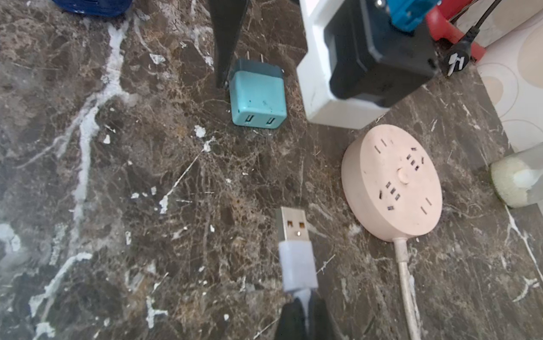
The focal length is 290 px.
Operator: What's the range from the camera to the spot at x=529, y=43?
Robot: approximately 426 mm
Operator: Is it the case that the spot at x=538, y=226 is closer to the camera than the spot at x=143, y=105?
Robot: no
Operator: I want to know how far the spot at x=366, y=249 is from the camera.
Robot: approximately 245 mm
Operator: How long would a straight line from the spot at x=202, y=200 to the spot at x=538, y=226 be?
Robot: approximately 458 mm
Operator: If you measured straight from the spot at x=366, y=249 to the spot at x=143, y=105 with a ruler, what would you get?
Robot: approximately 205 mm
